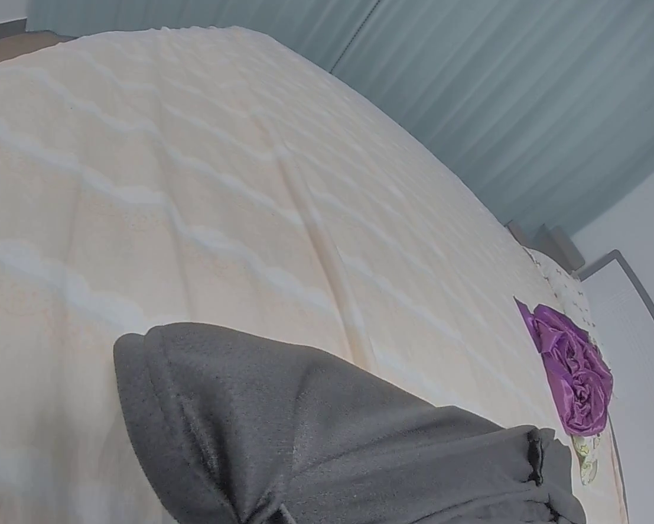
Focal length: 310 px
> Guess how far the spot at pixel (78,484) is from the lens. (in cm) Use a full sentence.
In camera coordinates, the spot at pixel (78,484) has a depth of 6.1 cm.
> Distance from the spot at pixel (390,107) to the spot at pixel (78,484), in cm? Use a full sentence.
The 3D distance between the spot at pixel (78,484) and the spot at pixel (390,107) comes to 172.1 cm.
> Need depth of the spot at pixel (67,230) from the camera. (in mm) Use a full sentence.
The spot at pixel (67,230) sits 119 mm from the camera.
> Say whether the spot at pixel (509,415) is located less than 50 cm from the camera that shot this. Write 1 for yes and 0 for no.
1
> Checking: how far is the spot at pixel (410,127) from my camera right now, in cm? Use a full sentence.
The spot at pixel (410,127) is at a depth of 157.4 cm.
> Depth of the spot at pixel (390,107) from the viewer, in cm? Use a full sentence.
The spot at pixel (390,107) lies at roughly 151.3 cm from the camera.
